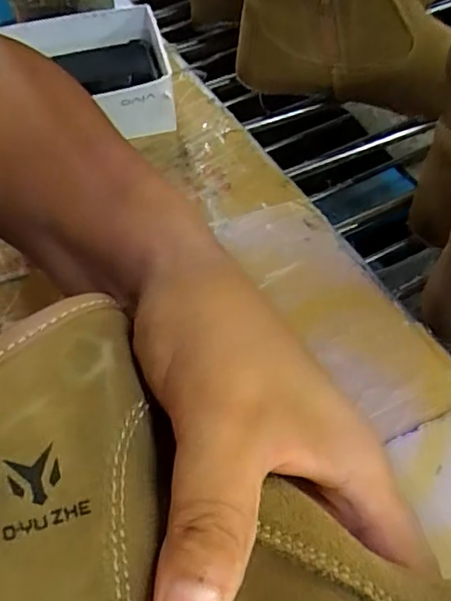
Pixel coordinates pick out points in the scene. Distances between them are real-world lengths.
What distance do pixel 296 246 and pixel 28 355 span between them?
248 millimetres

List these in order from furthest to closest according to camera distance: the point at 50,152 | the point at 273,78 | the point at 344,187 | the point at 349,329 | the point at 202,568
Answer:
the point at 344,187, the point at 273,78, the point at 349,329, the point at 50,152, the point at 202,568

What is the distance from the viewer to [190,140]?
436mm

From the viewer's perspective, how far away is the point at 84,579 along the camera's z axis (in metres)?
0.13

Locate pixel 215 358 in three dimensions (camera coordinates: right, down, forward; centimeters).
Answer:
(-0.3, 1.5, 13.6)

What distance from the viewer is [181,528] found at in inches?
4.83

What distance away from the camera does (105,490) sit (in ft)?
0.44

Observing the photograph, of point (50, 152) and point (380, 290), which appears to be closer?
point (50, 152)

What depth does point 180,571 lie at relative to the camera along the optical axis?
0.12 m

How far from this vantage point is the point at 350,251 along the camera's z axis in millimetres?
372

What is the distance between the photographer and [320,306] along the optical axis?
346 millimetres

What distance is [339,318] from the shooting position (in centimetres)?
33.9

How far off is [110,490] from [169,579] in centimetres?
2.7

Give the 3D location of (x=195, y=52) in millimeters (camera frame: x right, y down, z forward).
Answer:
(-30, -248, 560)

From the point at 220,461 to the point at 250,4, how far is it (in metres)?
0.44

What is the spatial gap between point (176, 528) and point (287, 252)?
263mm

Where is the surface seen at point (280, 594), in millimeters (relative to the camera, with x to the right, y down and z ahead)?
(12, 67, 121)

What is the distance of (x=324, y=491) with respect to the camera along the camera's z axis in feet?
0.51

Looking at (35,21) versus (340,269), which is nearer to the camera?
(340,269)

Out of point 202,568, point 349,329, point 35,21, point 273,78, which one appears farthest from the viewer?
point 273,78

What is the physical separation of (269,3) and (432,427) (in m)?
0.35

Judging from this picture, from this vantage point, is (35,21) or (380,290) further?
(35,21)
